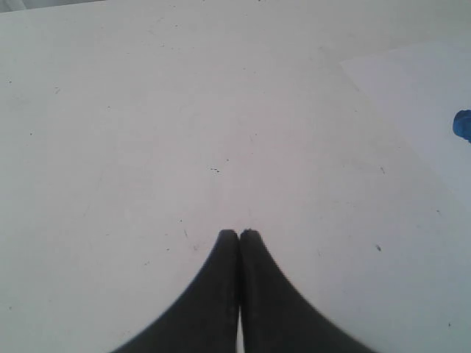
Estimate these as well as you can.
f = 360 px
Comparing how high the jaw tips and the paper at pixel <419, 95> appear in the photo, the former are lower.
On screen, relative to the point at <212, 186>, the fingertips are lower.
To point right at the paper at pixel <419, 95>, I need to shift 17.3 centimetres to the right and 0.7 centimetres up.
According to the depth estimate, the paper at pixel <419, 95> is 34.6 centimetres from the camera.
